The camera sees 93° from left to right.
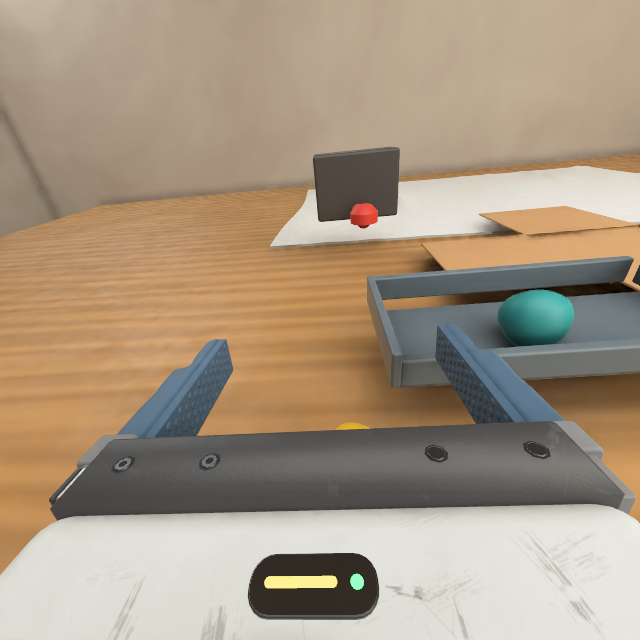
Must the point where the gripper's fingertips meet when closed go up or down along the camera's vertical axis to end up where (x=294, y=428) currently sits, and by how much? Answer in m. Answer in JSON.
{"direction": "down", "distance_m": 0.062}

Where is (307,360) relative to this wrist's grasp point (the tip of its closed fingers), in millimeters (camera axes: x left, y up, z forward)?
(17, -22, 119)

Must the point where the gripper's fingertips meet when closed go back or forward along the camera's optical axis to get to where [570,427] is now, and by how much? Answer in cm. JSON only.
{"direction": "back", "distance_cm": 8.0}

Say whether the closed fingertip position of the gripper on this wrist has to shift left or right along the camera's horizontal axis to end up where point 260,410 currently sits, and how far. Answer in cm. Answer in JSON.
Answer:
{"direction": "left", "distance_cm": 5.2}

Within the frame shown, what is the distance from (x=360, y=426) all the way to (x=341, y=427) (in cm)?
1.1

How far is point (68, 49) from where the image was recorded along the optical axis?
3.608ft

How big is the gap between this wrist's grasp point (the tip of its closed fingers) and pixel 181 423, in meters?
0.080

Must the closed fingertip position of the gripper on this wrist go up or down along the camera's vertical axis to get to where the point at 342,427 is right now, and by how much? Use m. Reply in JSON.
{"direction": "down", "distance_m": 0.045}

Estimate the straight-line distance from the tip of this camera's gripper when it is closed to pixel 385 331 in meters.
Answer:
0.042

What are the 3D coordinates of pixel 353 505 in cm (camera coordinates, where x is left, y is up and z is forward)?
(-0.6, -3.5, 5.7)

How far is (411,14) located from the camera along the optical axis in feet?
3.440

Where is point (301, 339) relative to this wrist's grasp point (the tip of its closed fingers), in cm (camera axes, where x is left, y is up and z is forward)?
(2.5, -0.5, 14.9)

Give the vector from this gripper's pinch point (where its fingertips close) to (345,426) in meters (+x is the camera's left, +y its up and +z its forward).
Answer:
(-0.009, -0.044, 0.006)

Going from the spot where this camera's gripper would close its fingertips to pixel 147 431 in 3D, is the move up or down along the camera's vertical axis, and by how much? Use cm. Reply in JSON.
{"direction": "down", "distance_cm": 2.1}

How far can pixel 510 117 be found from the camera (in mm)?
1201

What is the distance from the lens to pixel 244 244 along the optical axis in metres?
0.628

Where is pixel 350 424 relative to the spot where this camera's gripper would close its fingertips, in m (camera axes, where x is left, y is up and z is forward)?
(-0.011, -0.044, 0.008)

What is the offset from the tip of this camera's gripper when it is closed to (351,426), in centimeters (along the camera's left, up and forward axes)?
(-1.2, -4.4, 0.6)
